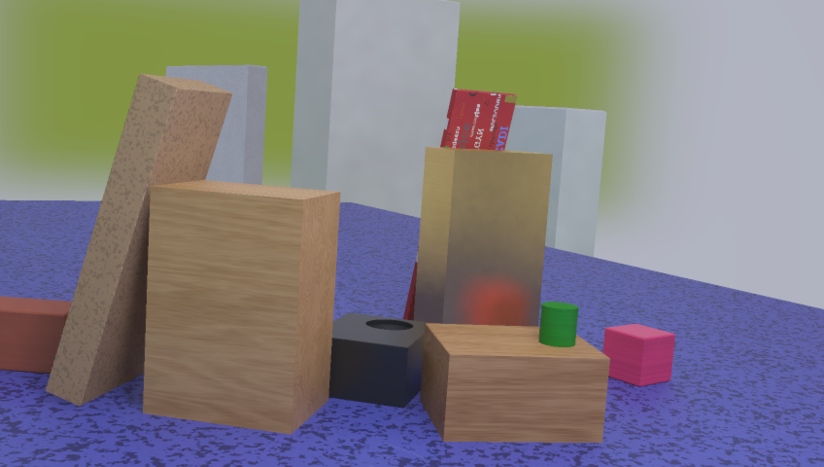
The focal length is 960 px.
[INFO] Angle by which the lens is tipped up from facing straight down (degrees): 83
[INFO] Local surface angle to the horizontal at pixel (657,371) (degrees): 90
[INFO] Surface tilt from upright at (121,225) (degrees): 0
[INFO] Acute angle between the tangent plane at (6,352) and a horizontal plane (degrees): 90
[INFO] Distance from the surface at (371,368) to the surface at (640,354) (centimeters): 21.7
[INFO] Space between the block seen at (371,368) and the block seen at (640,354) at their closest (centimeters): 13.9
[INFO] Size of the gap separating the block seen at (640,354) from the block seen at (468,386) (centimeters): 8.6
